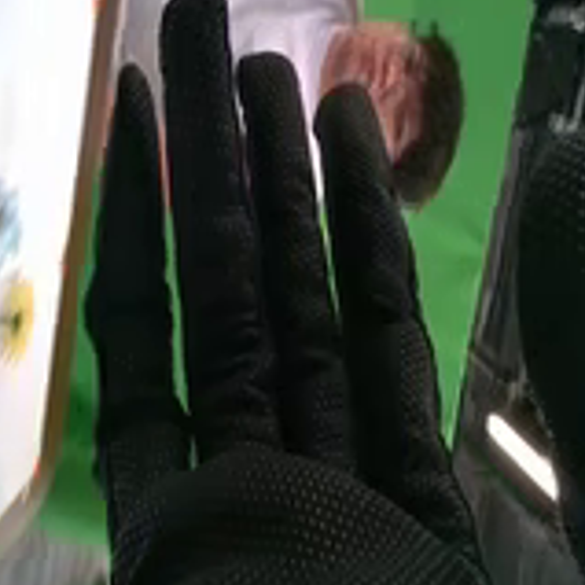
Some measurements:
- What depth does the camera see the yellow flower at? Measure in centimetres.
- 34.8 centimeters, roughly.
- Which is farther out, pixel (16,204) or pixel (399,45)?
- Pixel (399,45) is deeper.
